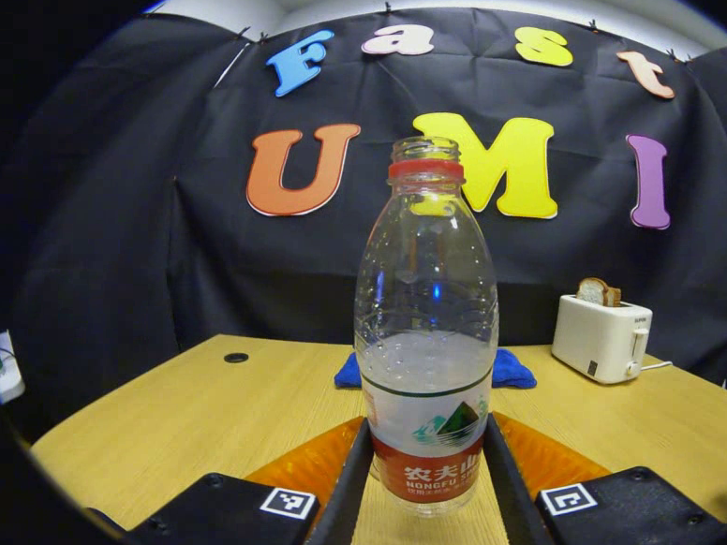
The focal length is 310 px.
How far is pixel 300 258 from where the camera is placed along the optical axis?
658mm

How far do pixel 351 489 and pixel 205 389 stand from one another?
0.42 meters

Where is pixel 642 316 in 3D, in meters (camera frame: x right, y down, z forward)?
(0.428, 0.070, 0.311)

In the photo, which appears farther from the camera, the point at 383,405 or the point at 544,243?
the point at 544,243

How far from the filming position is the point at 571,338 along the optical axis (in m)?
0.45

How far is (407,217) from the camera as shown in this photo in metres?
0.10

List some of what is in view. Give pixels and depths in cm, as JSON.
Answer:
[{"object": "folded blue cloth", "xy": [512, 369], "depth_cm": 40.9}, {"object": "red-and-white label", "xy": [425, 439], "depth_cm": 9.6}]

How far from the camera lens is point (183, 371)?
1.497 ft

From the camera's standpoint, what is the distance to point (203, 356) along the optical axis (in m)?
0.54

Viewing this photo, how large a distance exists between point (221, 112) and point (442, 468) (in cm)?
102.8

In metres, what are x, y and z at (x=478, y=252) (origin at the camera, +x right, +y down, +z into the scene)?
(0.040, -0.008, 0.098)

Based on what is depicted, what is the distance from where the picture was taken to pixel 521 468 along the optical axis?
7.4 cm

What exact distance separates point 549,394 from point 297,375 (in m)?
0.41

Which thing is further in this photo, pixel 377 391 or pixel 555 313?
pixel 555 313

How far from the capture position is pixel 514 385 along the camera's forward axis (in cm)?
39.0

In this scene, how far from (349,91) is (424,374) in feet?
2.72

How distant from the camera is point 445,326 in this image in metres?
0.09

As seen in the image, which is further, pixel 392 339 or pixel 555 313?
pixel 555 313
